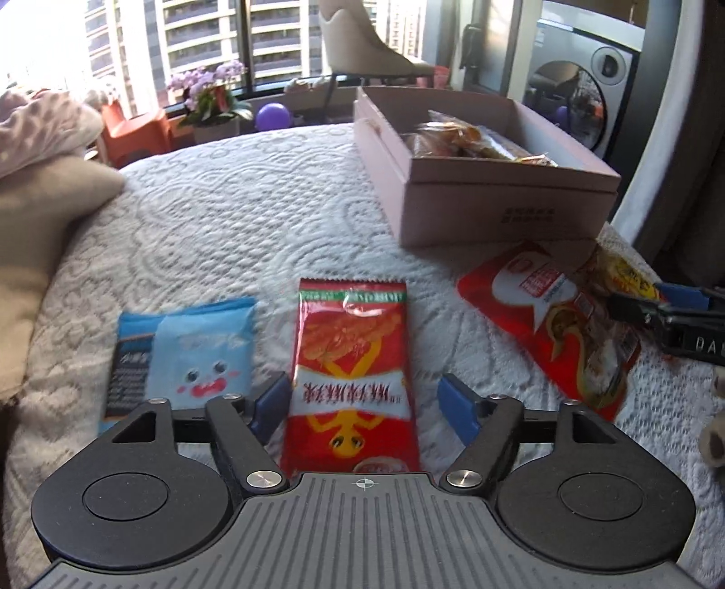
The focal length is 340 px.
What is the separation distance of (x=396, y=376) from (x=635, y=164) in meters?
1.520

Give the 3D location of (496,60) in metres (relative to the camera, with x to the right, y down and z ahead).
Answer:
(0.812, -1.448, 1.560)

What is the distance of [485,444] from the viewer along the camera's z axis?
0.073 meters

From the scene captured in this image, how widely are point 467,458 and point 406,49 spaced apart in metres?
2.744

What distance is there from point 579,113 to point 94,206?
176.9 centimetres

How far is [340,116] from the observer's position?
1.834 meters

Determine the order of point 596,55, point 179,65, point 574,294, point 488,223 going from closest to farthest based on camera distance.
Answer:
point 574,294 → point 488,223 → point 596,55 → point 179,65

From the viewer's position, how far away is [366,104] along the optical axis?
0.903ft

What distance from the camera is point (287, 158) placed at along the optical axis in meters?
0.322

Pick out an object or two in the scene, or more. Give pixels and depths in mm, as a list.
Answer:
- red snack packet (354,362): 154 mm

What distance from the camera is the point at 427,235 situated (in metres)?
0.226

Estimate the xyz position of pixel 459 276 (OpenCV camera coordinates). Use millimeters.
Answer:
(63, -15, 217)

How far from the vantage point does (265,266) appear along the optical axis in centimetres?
21.7

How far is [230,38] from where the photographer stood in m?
1.505

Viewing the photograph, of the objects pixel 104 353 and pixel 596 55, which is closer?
pixel 104 353

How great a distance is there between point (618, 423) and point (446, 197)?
0.175 m

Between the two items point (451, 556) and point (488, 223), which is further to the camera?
point (488, 223)

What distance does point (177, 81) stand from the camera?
127.9 centimetres
